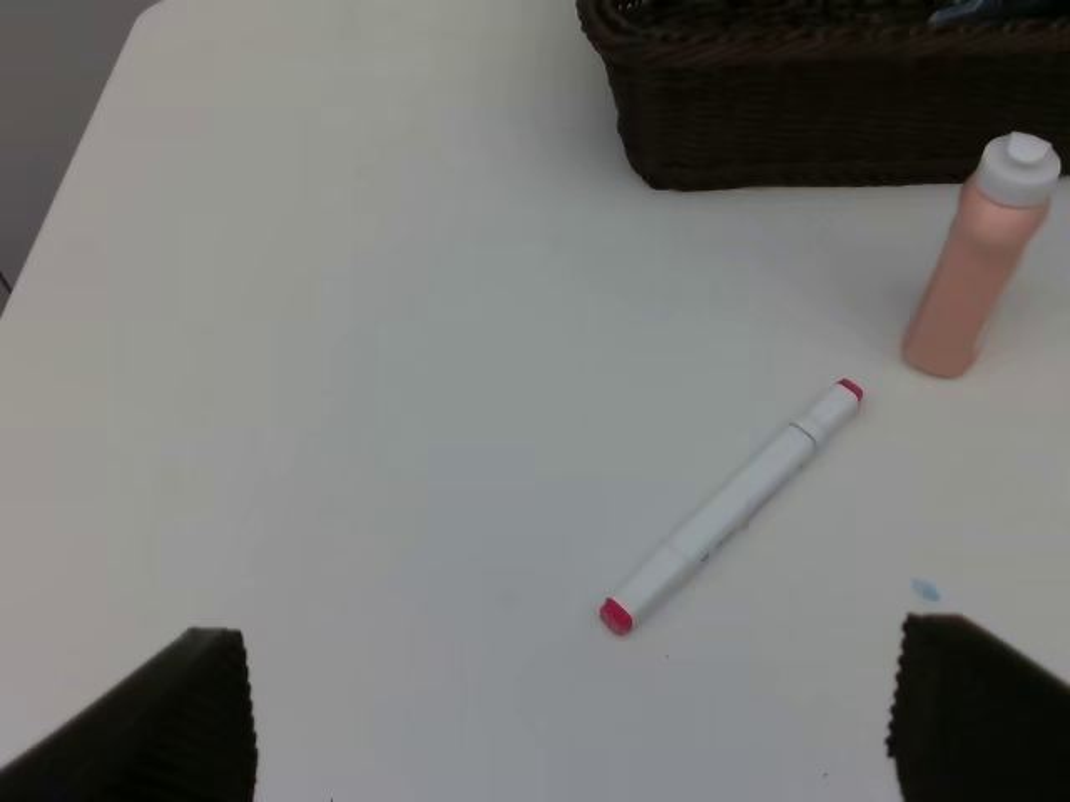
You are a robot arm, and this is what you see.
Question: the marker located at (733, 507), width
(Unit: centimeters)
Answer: Looks like 1.5 cm.

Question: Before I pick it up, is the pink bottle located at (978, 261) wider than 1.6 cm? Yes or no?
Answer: yes

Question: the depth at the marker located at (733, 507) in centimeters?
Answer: Approximately 38.3 cm.

